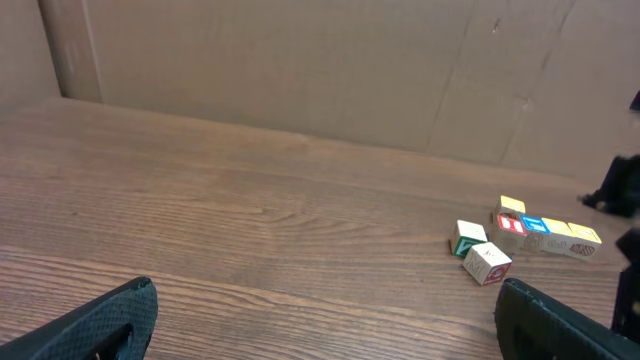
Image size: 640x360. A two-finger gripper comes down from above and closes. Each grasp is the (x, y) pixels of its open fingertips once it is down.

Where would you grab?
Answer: [[448, 232], [493, 285]]

